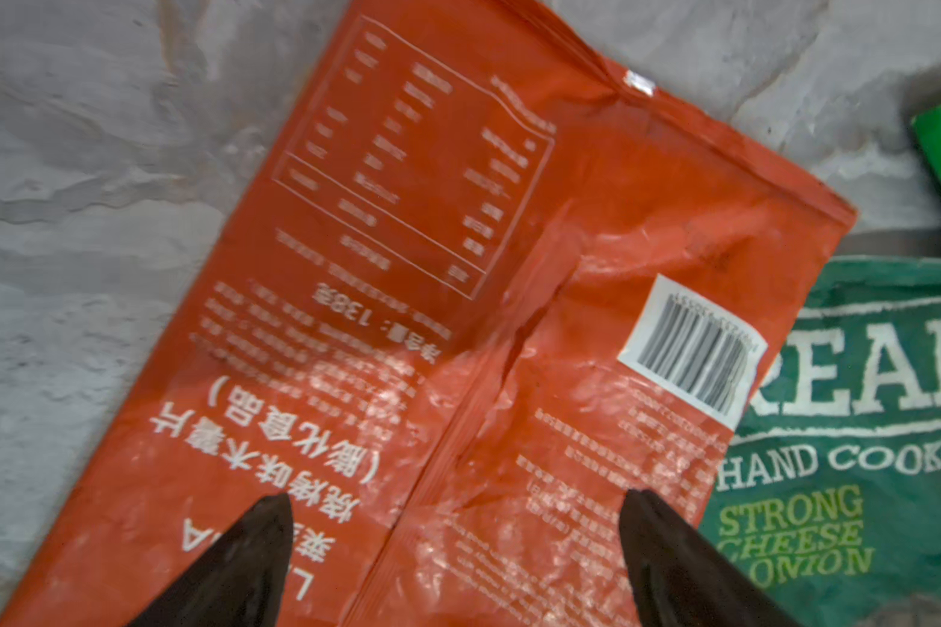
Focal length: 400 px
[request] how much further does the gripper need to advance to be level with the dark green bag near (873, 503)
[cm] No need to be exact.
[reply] 4
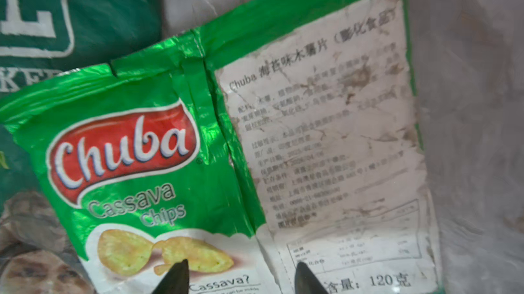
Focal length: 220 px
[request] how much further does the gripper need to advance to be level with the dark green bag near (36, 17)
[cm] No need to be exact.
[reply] 5
